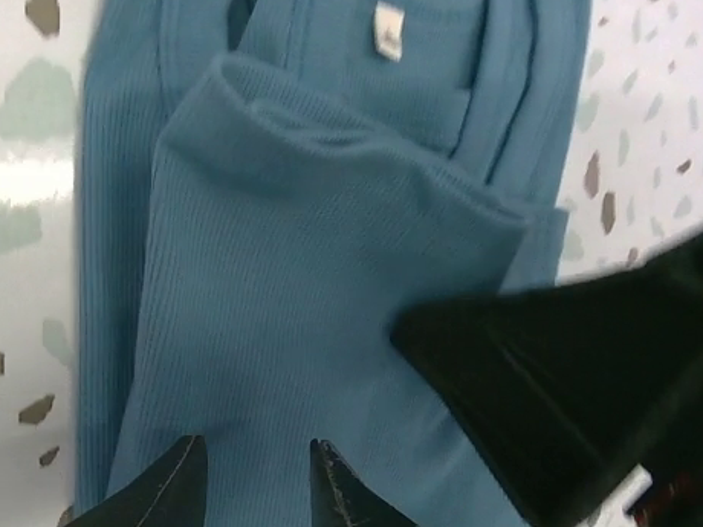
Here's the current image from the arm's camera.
Relative to my fingers, the small white tag @ (x=390, y=17) is on my right.
The fingertips would draw level with the small white tag @ (x=390, y=17) after a forward move of 0.139 meters.
